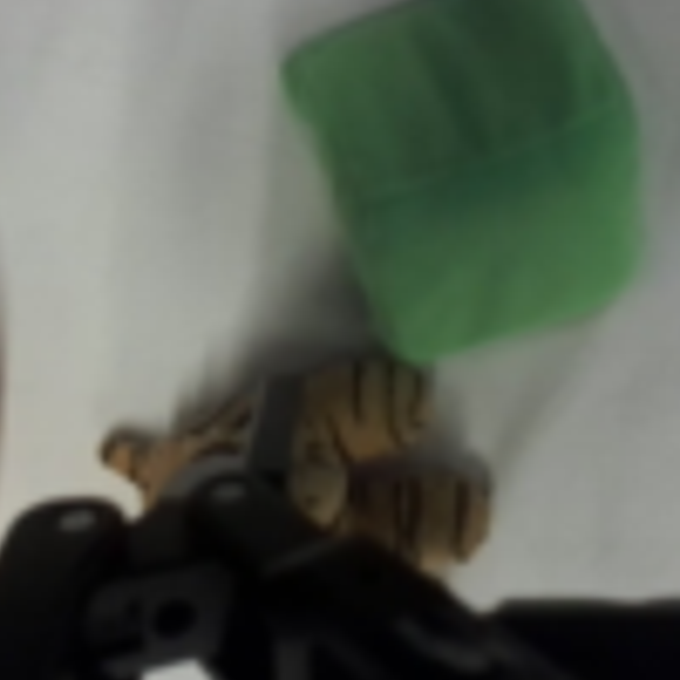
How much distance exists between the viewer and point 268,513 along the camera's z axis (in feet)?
0.340

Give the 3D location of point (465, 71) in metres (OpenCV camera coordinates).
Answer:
(0.030, -0.065, 0.194)

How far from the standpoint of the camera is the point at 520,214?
0.192 meters

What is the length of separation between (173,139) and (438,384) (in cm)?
10.6

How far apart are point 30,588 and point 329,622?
34mm

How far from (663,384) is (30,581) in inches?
7.97

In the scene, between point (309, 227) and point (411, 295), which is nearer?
point (411, 295)

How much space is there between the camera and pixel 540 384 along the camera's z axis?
249 mm

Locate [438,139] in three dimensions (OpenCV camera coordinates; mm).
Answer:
(23, -48, 192)

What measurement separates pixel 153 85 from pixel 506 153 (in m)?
0.105

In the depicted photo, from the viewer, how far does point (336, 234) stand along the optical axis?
0.786ft

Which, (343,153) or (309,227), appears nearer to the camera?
(343,153)

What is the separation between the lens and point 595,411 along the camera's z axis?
25.0 cm

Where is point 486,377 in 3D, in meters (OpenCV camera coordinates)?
(0.044, 0.011, 0.249)

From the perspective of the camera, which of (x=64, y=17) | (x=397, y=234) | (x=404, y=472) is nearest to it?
(x=397, y=234)

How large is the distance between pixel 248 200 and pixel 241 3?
5.5cm

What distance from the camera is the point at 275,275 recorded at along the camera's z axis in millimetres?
243

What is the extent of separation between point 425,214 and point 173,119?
0.086m

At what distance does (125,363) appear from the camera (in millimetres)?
252

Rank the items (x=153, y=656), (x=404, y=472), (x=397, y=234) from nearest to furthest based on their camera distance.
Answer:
(x=153, y=656) < (x=397, y=234) < (x=404, y=472)

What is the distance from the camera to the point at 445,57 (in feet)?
0.646

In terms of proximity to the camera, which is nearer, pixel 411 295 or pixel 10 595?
pixel 10 595

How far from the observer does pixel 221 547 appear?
102 millimetres
